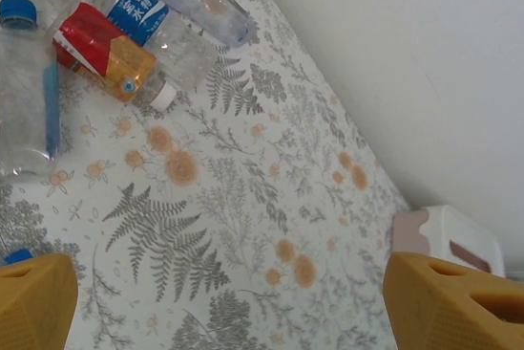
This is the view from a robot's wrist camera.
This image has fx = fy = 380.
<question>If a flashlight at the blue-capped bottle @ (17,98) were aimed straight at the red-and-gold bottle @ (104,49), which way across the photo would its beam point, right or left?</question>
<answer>right</answer>
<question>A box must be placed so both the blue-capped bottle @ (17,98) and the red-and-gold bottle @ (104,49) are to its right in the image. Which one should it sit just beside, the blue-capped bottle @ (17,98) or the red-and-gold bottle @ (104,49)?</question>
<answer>the blue-capped bottle</answer>
